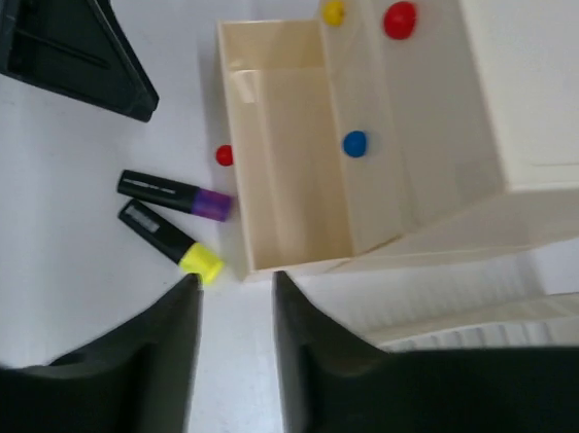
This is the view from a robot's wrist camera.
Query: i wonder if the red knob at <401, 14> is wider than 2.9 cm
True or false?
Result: false
